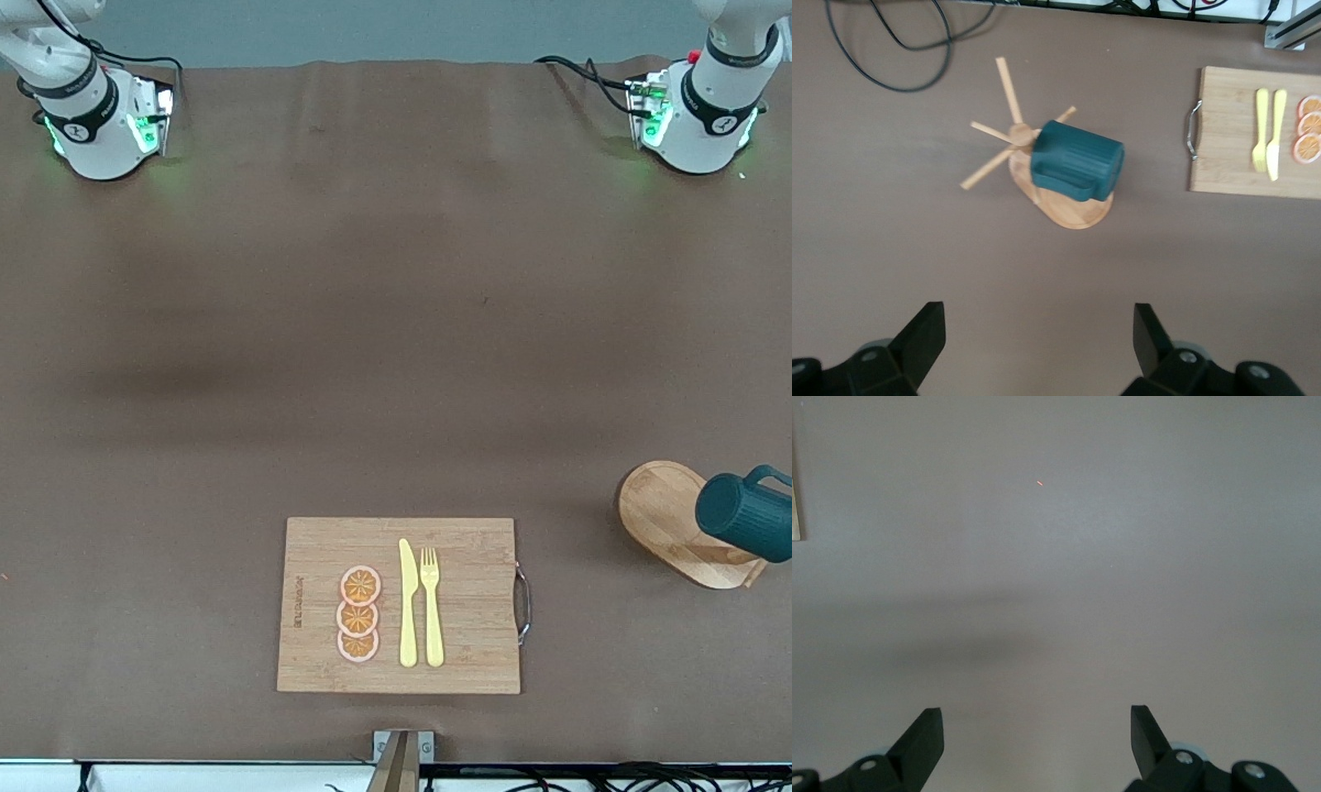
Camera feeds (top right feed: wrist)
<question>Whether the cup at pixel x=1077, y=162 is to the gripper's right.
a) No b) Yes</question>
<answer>b)</answer>
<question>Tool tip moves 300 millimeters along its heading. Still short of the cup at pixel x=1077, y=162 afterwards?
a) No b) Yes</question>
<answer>a)</answer>
